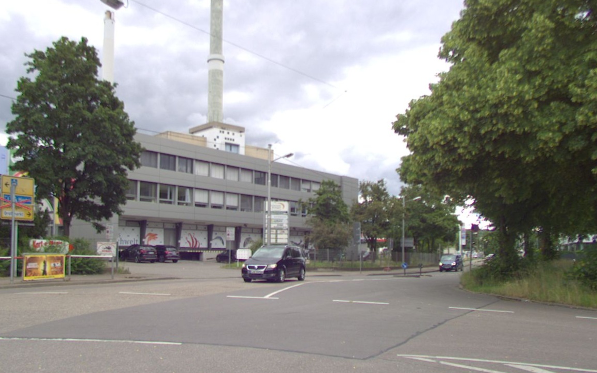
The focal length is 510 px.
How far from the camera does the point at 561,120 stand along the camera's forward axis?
16.5m

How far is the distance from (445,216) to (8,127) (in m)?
70.7

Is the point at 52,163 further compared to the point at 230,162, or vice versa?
the point at 230,162

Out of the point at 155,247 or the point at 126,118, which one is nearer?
the point at 126,118

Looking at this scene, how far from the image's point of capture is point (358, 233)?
46904mm

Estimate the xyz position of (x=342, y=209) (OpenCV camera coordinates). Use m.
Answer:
(4.14, 2.25, 51.55)

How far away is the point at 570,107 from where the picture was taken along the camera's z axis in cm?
1646

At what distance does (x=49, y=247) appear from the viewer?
2179 centimetres

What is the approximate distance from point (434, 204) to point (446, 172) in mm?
59138

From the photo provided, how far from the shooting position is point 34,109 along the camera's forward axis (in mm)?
23447

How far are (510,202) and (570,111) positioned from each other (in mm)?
7601

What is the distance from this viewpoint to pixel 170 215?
5259cm

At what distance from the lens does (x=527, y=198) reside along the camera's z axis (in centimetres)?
2332

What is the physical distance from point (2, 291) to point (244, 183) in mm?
47860

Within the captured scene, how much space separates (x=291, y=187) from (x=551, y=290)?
177ft

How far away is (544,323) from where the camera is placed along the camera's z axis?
36.0 ft

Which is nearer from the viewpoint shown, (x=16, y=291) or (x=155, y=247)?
(x=16, y=291)

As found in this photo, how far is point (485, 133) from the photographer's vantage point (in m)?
18.9

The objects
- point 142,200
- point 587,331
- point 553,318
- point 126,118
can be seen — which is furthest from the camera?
point 142,200

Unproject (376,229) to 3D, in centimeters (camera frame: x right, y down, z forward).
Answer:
(833, 465, 5770)

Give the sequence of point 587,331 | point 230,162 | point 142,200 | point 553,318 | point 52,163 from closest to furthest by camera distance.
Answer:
point 587,331 < point 553,318 < point 52,163 < point 142,200 < point 230,162

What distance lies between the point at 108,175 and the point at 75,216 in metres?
3.44

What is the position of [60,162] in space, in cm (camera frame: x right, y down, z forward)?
(-1167, -119, 2410)
